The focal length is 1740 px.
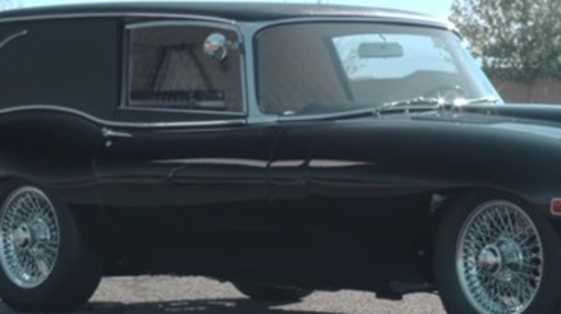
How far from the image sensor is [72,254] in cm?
932

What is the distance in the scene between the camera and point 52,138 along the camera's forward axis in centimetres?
951

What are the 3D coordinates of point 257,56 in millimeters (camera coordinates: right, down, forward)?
(-116, -513, 8909)

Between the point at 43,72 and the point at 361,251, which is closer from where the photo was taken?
the point at 361,251

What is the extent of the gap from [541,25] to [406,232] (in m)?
51.8

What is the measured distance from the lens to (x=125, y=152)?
30.0 feet

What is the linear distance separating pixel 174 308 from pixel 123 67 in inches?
56.1

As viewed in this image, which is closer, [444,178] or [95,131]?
[444,178]

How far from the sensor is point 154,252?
29.7 feet

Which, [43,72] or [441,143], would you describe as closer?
[441,143]

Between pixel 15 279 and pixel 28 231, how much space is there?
272mm

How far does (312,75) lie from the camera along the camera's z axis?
892 cm

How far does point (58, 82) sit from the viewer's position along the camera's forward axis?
32.0 ft

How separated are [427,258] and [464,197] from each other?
1.31 feet

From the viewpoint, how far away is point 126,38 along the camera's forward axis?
955 cm

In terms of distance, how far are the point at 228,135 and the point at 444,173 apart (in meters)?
1.39

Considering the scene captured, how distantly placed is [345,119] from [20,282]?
7.16 ft

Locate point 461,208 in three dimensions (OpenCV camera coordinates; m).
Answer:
(0.81, 0.23, 7.74)

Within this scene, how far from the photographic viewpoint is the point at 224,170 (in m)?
8.63

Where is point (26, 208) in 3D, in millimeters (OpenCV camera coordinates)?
(-1394, 284, 9661)

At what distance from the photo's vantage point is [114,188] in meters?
9.12
